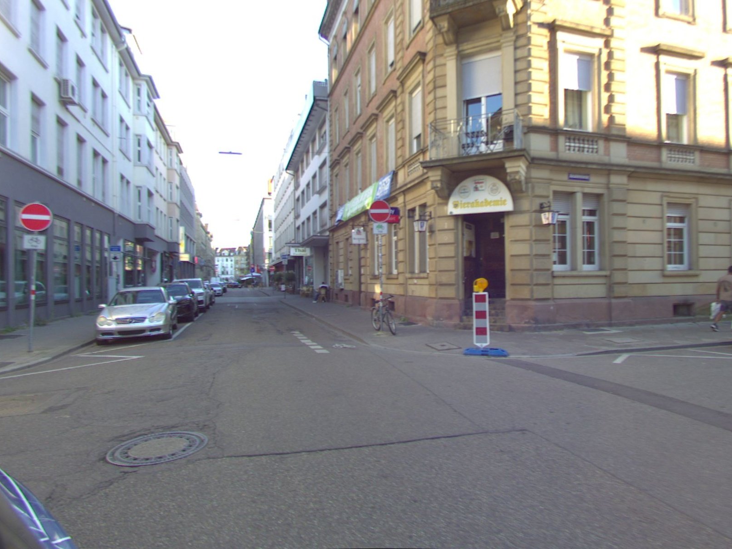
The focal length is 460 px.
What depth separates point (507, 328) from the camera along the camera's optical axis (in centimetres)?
1182

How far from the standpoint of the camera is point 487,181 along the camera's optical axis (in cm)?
1214

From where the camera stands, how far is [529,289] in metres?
11.8

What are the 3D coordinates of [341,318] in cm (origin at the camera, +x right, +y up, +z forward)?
(-96, -171, 1833)

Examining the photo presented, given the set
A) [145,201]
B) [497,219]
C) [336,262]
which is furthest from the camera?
[145,201]

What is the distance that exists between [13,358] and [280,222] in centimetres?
5190

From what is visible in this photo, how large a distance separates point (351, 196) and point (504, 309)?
12759mm

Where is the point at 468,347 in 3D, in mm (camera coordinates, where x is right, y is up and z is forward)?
(2304, -1577, 10087)

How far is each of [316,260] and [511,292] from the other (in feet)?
80.2

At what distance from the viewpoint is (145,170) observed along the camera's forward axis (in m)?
30.7

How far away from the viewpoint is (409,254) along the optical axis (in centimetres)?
1561

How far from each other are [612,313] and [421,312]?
5460 mm

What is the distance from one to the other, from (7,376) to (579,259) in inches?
506

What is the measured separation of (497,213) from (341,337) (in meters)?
5.60

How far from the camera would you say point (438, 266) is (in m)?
13.1

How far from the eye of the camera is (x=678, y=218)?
546 inches

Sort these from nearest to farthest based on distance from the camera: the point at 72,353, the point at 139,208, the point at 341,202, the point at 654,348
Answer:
the point at 654,348
the point at 72,353
the point at 341,202
the point at 139,208

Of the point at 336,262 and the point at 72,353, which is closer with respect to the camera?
the point at 72,353

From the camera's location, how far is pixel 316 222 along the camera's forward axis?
3356 cm

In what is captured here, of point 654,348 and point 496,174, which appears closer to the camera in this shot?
point 654,348

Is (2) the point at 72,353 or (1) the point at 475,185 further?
(1) the point at 475,185

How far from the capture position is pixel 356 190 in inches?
895

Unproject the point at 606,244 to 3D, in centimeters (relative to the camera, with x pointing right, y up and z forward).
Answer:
(681, 81, 1262)
